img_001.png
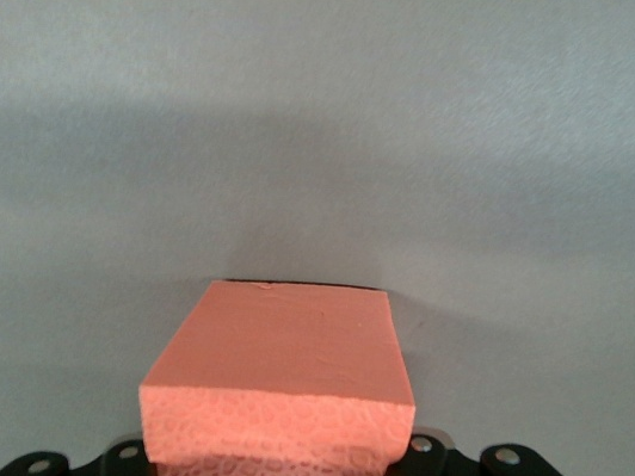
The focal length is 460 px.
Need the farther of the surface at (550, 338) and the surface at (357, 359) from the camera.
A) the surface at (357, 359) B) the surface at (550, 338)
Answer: B
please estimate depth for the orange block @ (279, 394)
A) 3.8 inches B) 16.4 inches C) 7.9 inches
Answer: A
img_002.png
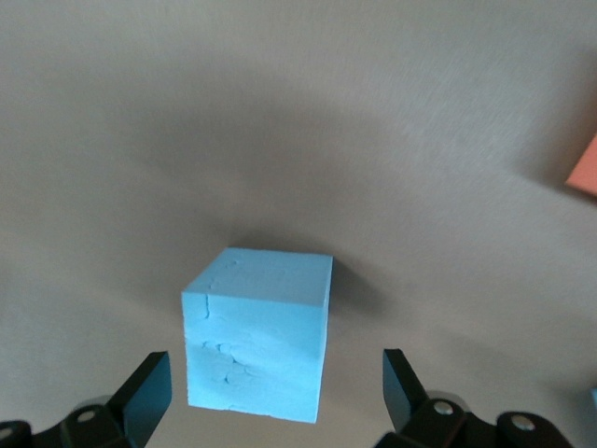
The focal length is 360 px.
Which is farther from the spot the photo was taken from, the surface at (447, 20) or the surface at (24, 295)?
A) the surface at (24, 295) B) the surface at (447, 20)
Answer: A
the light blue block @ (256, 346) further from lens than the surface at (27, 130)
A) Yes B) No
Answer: B
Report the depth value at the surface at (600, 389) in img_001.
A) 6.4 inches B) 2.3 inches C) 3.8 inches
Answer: A
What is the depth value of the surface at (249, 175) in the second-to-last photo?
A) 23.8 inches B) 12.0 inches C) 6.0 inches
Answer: C
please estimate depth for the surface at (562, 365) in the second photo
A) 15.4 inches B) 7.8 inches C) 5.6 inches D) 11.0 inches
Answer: B
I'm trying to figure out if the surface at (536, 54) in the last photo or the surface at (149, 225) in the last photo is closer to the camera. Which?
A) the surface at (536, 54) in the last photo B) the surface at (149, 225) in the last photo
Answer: A
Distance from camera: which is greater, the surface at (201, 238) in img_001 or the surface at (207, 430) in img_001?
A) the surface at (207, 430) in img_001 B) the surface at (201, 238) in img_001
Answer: B
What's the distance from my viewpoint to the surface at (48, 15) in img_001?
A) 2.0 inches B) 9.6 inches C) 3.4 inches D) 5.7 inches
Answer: D
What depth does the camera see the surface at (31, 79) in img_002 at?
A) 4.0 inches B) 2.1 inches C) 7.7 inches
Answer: C
